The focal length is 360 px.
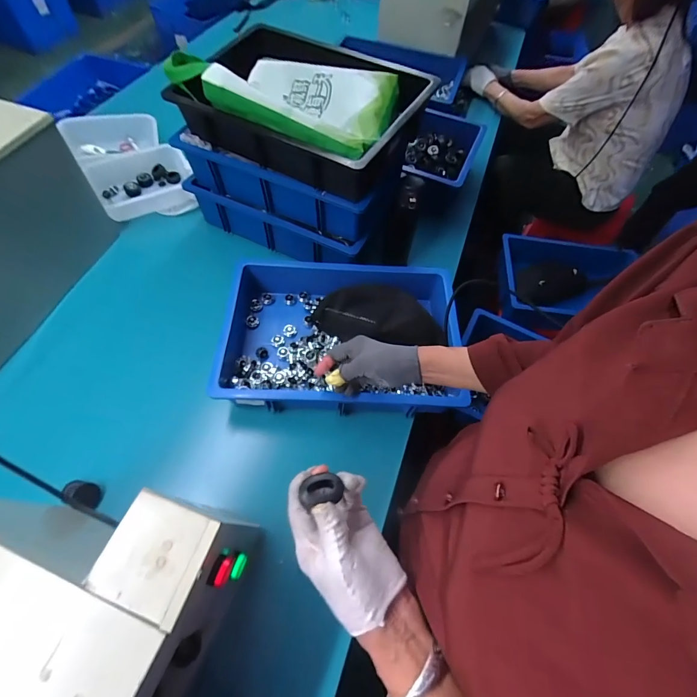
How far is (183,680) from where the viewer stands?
459 mm

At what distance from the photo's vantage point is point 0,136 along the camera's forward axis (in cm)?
60.7

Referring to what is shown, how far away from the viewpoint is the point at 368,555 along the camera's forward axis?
0.335 m

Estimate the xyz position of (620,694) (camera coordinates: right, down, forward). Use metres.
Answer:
(0.118, 0.150, 0.154)

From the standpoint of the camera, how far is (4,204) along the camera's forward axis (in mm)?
673

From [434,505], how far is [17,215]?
90.9 centimetres

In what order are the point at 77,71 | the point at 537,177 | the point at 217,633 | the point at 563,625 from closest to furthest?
the point at 563,625 < the point at 217,633 < the point at 537,177 < the point at 77,71

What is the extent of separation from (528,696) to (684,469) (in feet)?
0.468

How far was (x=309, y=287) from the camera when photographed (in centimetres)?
78.5

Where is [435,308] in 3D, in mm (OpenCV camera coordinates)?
(194, -89, 795)

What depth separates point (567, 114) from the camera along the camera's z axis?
1.102 meters

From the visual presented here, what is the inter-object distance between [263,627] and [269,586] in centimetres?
5.0

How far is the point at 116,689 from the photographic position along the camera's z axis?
26.9 cm

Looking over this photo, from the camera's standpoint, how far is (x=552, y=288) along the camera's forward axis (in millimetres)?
1131

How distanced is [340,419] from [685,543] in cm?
57.1

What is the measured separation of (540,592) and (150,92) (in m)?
1.389

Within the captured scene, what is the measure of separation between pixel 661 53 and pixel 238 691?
166.8 cm

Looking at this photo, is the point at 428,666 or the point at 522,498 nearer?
the point at 522,498

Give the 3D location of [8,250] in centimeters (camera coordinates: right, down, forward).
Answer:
(-67.6, -19.5, 70.9)

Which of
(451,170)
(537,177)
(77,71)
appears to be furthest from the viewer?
(77,71)

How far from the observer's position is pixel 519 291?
1.111 metres

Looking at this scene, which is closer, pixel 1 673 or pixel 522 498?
pixel 522 498

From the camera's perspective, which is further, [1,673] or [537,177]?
[537,177]
